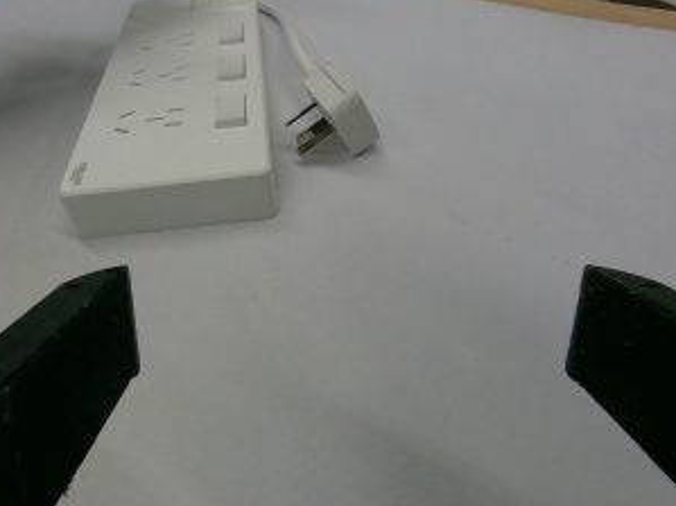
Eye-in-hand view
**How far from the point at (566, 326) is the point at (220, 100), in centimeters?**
Approximately 17.3 cm.

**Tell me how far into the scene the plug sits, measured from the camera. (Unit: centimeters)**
Approximately 21.4 cm.

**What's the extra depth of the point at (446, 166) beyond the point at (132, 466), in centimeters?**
Approximately 9.5 cm.

